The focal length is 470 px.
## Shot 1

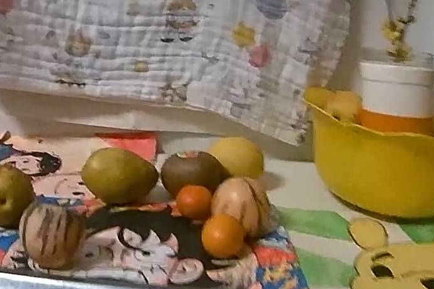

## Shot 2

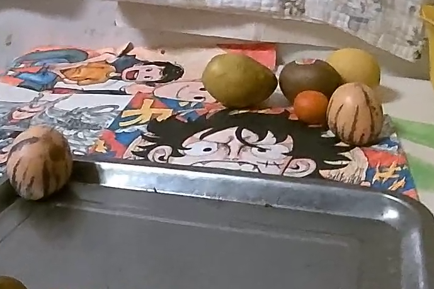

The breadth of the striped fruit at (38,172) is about 50 mm.
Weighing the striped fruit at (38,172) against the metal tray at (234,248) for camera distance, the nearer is the metal tray.
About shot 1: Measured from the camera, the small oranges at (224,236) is 365 mm away.
